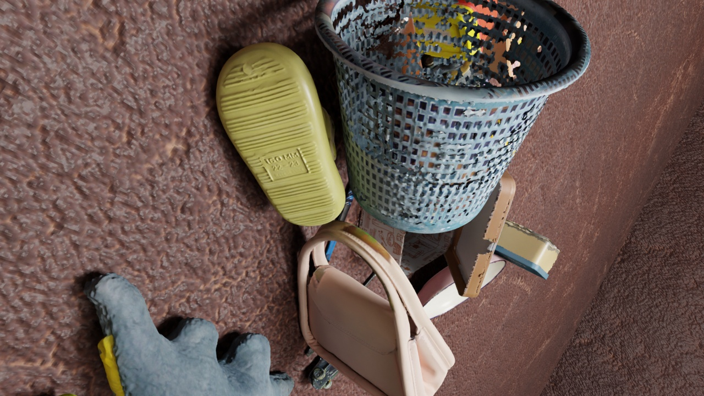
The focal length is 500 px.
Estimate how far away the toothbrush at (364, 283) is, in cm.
73.5
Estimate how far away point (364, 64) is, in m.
0.56
